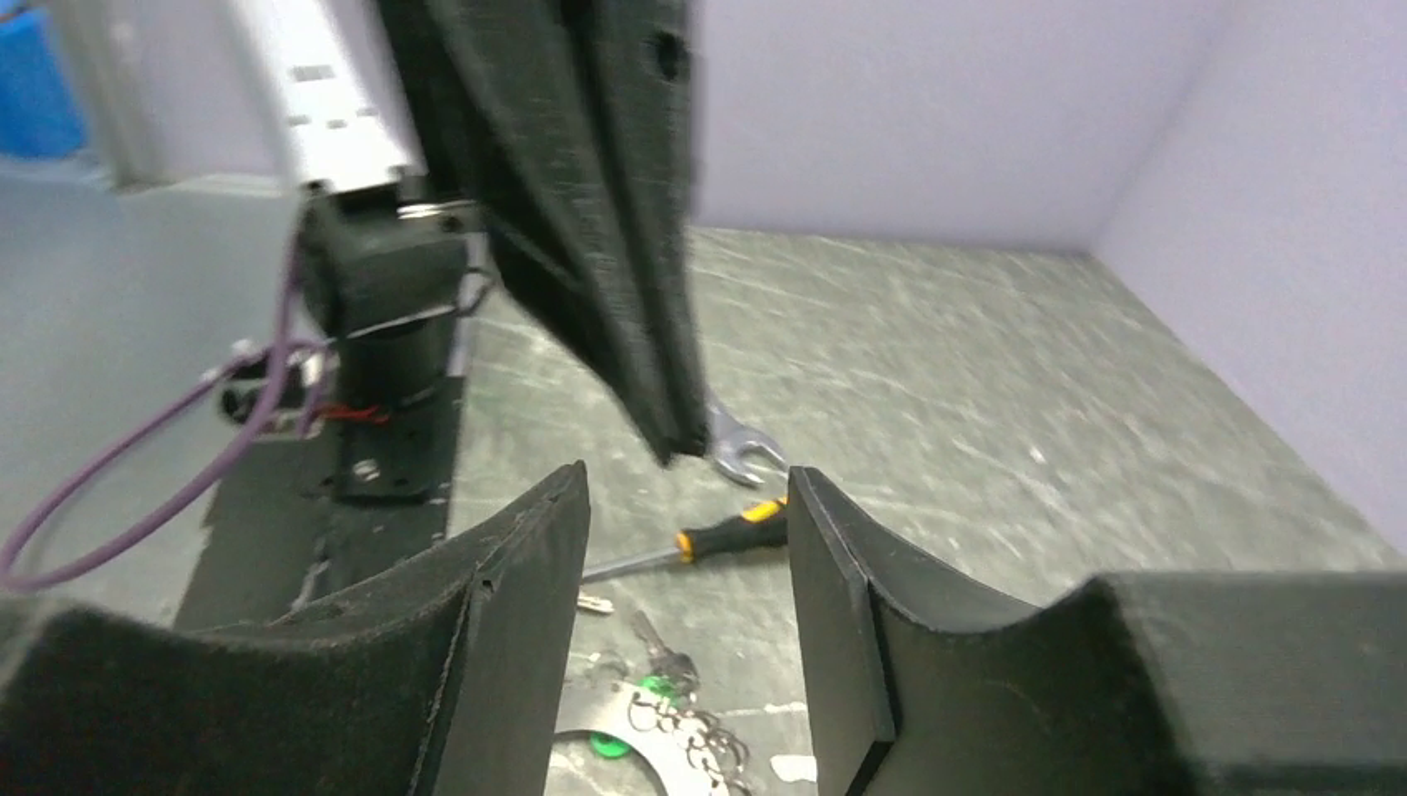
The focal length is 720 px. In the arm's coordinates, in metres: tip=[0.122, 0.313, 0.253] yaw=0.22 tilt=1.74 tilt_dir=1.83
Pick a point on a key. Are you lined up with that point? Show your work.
Key: at (671, 664)
Spot straight below the gripper: below the image
Gap right in the image ~ 0.027 m
Gap up in the image ~ 0.097 m
Image right, in the arm's axes = (cos(yaw), sin(yaw)) = (cos(0.22), sin(0.22)) = (0.976, 0.218)
Image up, in the arm's axes = (-sin(yaw), cos(yaw)) = (-0.218, 0.976)
Move = gap right * image right + gap up * image up = 0.027 * (0.976, 0.218) + 0.097 * (-0.218, 0.976) = (0.005, 0.101) m
Goal = tip + move = (0.122, 0.313) + (0.005, 0.101) = (0.127, 0.414) m
Distance to move = sqrt(0.005**2 + 0.101**2) = 0.101 m
Lined up (within 0.02 m)? 0.101 >= 0.02, so no
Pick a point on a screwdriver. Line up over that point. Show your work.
Screwdriver: at (749, 531)
Spot straight below the gripper: below the image
Gap right in the image ~ 0.066 m
Gap up in the image ~ 0.176 m
Image right, in the arm's axes = (cos(yaw), sin(yaw)) = (cos(0.22), sin(0.22)) = (0.976, 0.218)
Image up, in the arm's axes = (-sin(yaw), cos(yaw)) = (-0.218, 0.976)
Move = gap right * image right + gap up * image up = 0.066 * (0.976, 0.218) + 0.176 * (-0.218, 0.976) = (0.026, 0.186) m
Goal = tip + move = (0.122, 0.313) + (0.026, 0.186) = (0.148, 0.499) m
Distance to move = sqrt(0.026**2 + 0.186**2) = 0.188 m
Lined up before moving (within 0.02 m)? 0.188 >= 0.02, so no
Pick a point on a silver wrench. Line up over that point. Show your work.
Silver wrench: at (735, 440)
Spot straight below the gripper: below the image
Gap right in the image ~ 0.062 m
Gap up in the image ~ 0.267 m
Image right, in the arm's axes = (cos(yaw), sin(yaw)) = (cos(0.22), sin(0.22)) = (0.976, 0.218)
Image up, in the arm's axes = (-sin(yaw), cos(yaw)) = (-0.218, 0.976)
Move = gap right * image right + gap up * image up = 0.062 * (0.976, 0.218) + 0.267 * (-0.218, 0.976) = (0.002, 0.274) m
Goal = tip + move = (0.122, 0.313) + (0.002, 0.274) = (0.124, 0.587) m
Distance to move = sqrt(0.002**2 + 0.274**2) = 0.274 m
Lined up before moving (within 0.02 m)? 0.274 >= 0.02, so no
